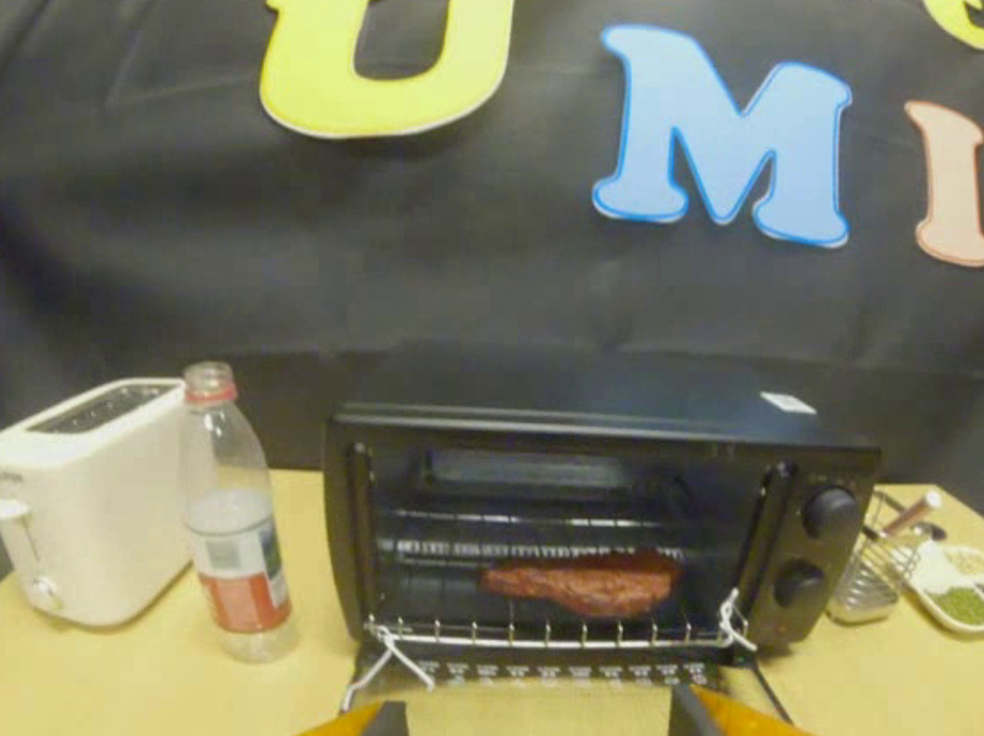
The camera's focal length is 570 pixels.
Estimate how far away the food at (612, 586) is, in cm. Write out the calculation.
Real span ≈ 12.7 cm
Edge pixels: (502, 596), (675, 581)
Span in the image = √((675 - 502)² + (596 - 581)²) = 174 px
Distance from the camera = focal length · real span / span in the image = 570 · 12.7 / 174 = 41.6 cm
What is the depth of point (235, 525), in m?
0.32
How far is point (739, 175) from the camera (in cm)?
58.7
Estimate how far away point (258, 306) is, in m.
0.60
